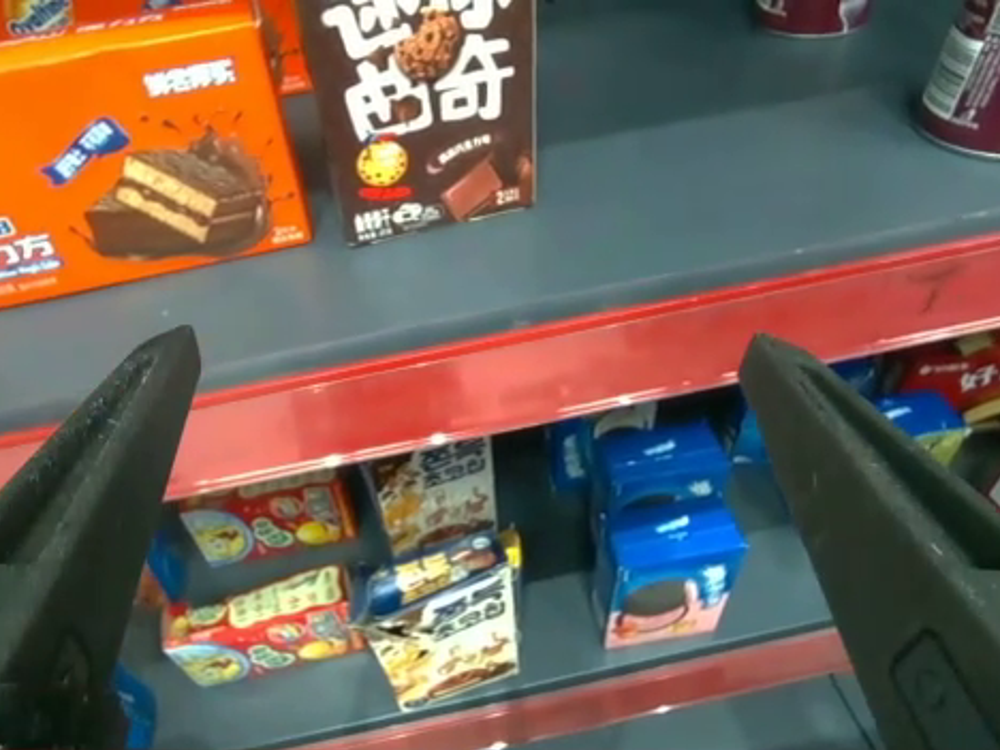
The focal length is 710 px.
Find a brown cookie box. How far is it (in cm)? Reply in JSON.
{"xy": [422, 71], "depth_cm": 27.2}
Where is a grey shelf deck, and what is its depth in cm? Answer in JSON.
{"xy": [740, 167], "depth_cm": 33.5}
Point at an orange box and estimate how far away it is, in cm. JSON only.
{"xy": [60, 163], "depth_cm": 27.6}
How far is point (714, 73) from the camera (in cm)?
40.6
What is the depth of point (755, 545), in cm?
62.8
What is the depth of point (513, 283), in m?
0.29
